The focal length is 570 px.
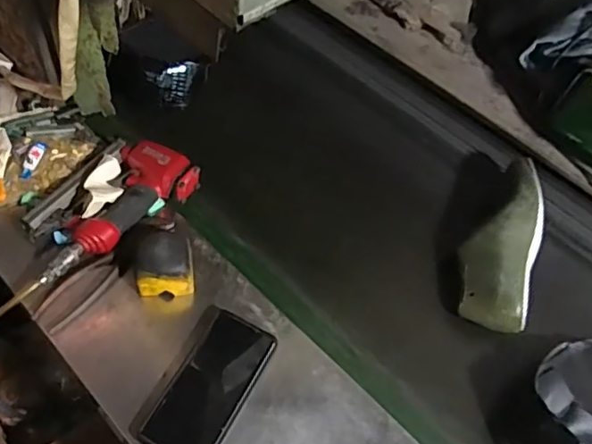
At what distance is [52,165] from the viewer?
2.345ft

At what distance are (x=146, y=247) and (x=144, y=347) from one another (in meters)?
0.111

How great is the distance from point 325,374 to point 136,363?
0.675ft

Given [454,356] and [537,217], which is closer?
[454,356]

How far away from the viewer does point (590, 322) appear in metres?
0.796

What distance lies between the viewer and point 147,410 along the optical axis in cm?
56.4

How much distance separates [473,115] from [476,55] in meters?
0.126

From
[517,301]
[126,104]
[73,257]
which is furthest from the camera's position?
[126,104]

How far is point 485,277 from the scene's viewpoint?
28.33 inches

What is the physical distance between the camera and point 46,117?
766 millimetres

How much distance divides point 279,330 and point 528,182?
1.268ft

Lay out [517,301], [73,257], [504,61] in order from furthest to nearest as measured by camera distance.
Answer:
[504,61] → [517,301] → [73,257]

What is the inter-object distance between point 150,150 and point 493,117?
0.526 m

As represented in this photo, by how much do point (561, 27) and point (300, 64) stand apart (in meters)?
0.386

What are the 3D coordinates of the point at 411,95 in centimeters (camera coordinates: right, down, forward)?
(18.1, -20.4, 95.4)

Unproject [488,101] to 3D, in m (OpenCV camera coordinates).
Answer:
(0.293, -0.185, 0.927)

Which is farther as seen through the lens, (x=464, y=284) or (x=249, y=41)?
(x=249, y=41)

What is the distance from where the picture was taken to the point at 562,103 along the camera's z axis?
87.6 centimetres

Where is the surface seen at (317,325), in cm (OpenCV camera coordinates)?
(2.3, 12.6, 68.7)

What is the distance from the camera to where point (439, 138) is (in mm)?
910

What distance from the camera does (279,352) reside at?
0.617 meters

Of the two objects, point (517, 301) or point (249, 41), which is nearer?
point (517, 301)

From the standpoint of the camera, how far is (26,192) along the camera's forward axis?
69.5 cm
